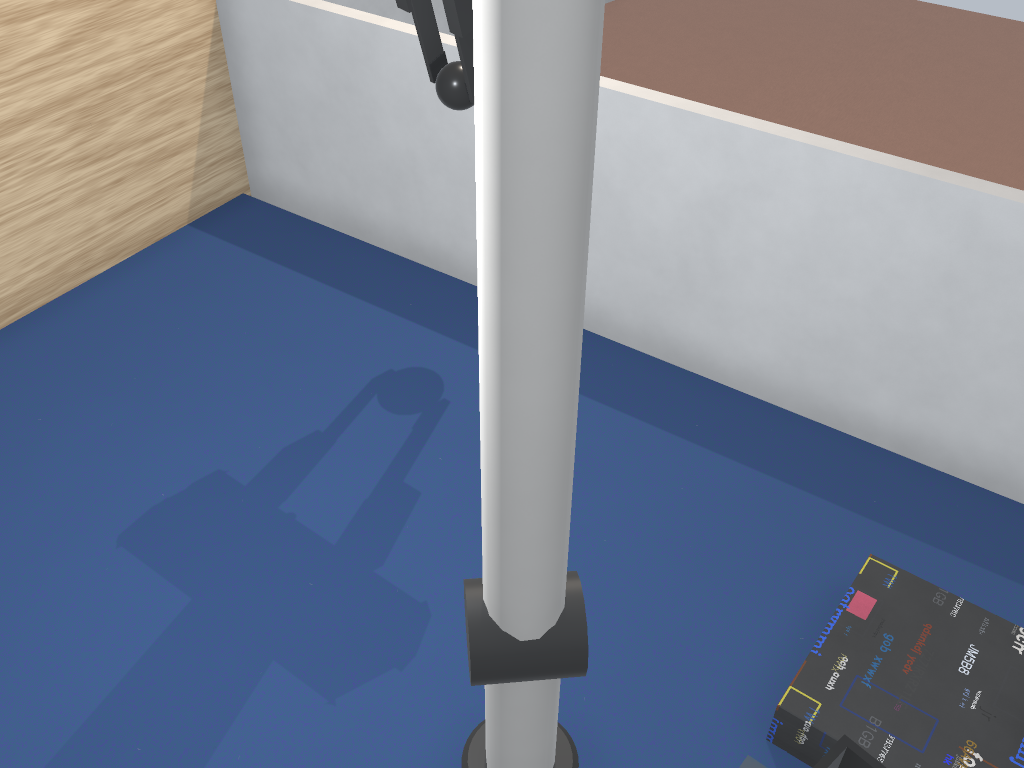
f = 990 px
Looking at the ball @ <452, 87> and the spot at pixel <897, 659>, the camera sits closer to the spot at pixel <897, 659>.
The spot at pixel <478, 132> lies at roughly 34.8 cm from the camera.
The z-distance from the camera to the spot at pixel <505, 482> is 44.2 cm.
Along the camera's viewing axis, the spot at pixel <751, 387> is 97.4 cm out.
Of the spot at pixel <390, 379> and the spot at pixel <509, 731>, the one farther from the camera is the spot at pixel <390, 379>.
